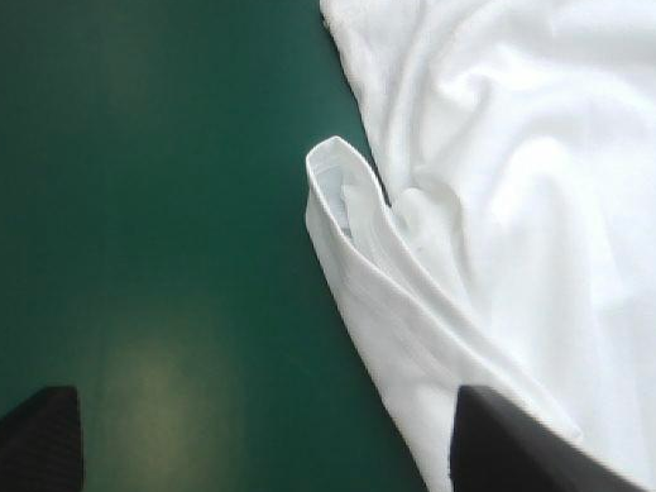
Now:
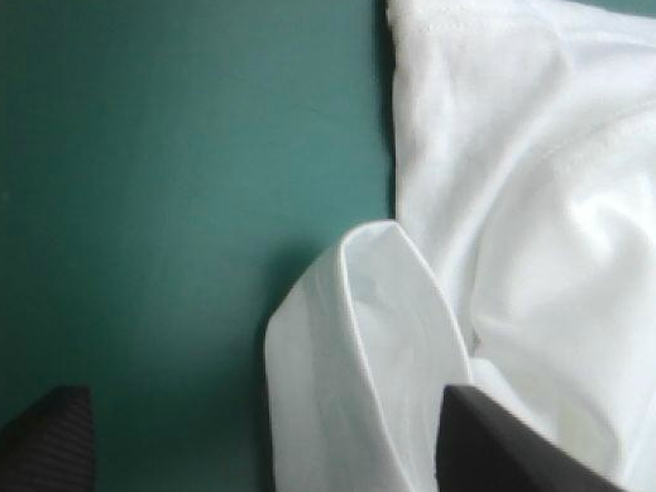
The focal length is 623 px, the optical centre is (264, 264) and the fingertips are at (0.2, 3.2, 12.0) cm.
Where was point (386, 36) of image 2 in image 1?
[329, 36]
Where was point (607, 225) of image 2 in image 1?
[474, 86]
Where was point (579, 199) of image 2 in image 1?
[446, 79]
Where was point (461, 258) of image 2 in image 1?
[400, 139]
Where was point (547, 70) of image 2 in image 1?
[419, 11]
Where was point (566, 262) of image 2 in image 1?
[447, 118]
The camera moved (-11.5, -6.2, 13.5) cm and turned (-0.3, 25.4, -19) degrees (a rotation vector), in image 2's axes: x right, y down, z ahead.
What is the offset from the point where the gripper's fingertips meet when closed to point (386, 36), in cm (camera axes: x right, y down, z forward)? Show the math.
Same point in image 1: (329, 36)
Lens distortion: small
With the camera's turn undone = (329, 36) rotated by (0.3, -25.4, 19) degrees = (126, 14)
Shift in x = 126 - 386 = -260 px
Pixels from centre = 126 - 264 = -138 px
Depth = (focal length * move right - pixels from centre * move ahead) / shift = (623 * (-11.5) - (-138) * 13.5) / (-260) = (-7164.5 - (-1863)) / (-260) = -5301.5 / (-260) = 20.4 cm
Right of the camera = (x - centre x) * depth / focal length = (386 - 264) * 20.4 / 623 = 4.0 cm
Down from the camera = (y - centre y) * depth / focal length = (36 - 264) * 20.4 / 623 = -7.5 cm
From the fingertips = (right, down, depth) - fingertips = (4.0, -7.5, 20.4) - (0.2, 3.2, 12.0) = (3.8, -10.7, 8.4) cm
Is that point where the fingertips would close? no
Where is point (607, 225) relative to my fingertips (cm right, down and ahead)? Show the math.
Same point in image 1: (474, 86)
Lens distortion: small
With the camera's turn undone = (474, 86) rotated by (0.3, -25.4, 19) degrees = (239, 123)
Shift in x = 239 - 607 = -368 px
Pixels from centre = 239 - 264 = -25 px
Depth = (focal length * move right - pixels from centre * move ahead) / shift = (623 * (-11.5) - (-25) * 13.5) / (-368) = (-7164.5 - (-337.5)) / (-368) = -6827 / (-368) = 18.6 cm
Right of the camera = (x - centre x) * depth / focal length = (607 - 264) * 18.6 / 623 = 10.2 cm
Down from the camera = (y - centre y) * depth / focal length = (225 - 264) * 18.6 / 623 = -1.2 cm
From the fingertips = (right, down, depth) - fingertips = (10.2, -1.2, 18.6) - (0.2, 3.2, 12.0) = (10.0, -4.4, 6.6) cm
Is that point where the fingertips would close? no
